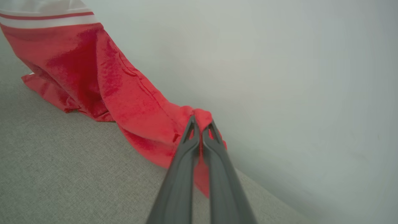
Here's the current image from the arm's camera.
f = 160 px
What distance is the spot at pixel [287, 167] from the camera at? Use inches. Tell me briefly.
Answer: The depth of the spot at pixel [287, 167] is 15.2 in.
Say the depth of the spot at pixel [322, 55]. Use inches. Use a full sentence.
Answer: The estimated depth of the spot at pixel [322, 55] from the camera is 9.3 in.
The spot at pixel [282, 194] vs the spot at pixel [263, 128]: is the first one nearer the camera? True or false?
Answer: false
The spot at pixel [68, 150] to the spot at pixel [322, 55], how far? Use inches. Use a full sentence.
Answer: distance from the spot at pixel [68, 150] to the spot at pixel [322, 55] is roughly 16.1 in
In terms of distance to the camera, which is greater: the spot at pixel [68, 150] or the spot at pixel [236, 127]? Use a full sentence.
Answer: Of the spot at pixel [68, 150] and the spot at pixel [236, 127], the more remote from the camera is the spot at pixel [236, 127].
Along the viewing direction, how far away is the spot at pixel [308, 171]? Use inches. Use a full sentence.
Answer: The spot at pixel [308, 171] lies at roughly 14.1 in from the camera.
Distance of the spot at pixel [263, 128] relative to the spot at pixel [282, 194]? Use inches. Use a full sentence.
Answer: The segment joining the spot at pixel [282, 194] and the spot at pixel [263, 128] has a length of 8.4 in.
